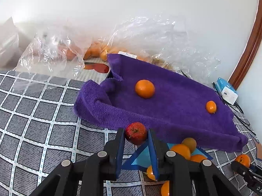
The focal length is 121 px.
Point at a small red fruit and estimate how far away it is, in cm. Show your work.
Position in the image: (136, 132)
Edge pixels: (128, 125), (144, 141)
Size in the image = sqrt((144 - 128)^2 + (141 - 125)^2) = 23 px
Physical size: about 2.2 cm
Distance = focal length * physical size / size in the image = 121 * 2.2 / 23 = 11.6 cm
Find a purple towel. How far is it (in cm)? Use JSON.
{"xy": [169, 106], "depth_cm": 25.3}
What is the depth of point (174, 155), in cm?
7.4
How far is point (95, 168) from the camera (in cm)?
6.3
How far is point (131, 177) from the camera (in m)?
0.125
